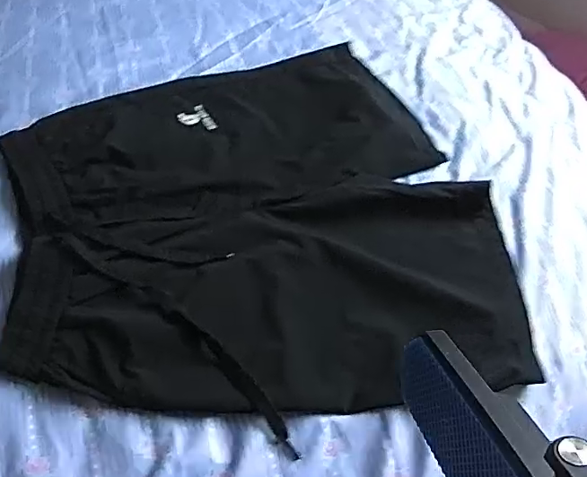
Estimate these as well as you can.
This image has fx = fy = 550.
<question>Tell me the distance from the viewpoint to the point at (x=68, y=131). Use cm.</question>
<answer>62.0 centimetres.</answer>
<question>Check whether the point at (x=49, y=170) lies at a greater depth than the point at (x=113, y=100).</question>
<answer>Nope.</answer>
<question>the point at (x=162, y=472) further than 80 centimetres from cam</question>
<answer>Nope.</answer>
